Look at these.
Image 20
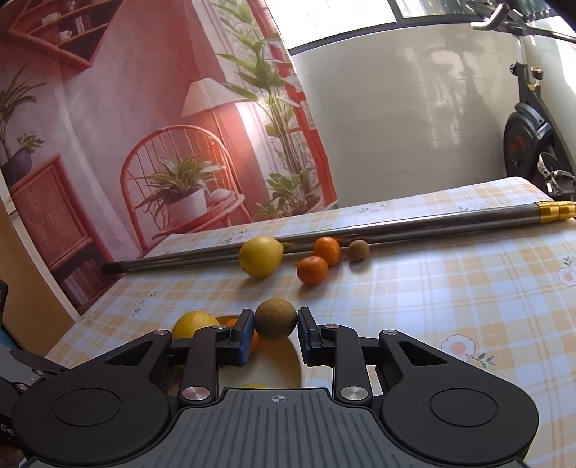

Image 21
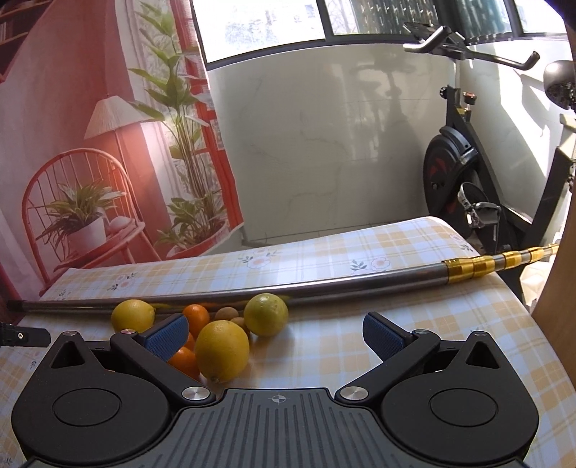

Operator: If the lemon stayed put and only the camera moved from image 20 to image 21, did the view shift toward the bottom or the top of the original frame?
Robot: the top
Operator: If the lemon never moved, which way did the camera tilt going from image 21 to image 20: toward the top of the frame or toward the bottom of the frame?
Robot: toward the bottom of the frame
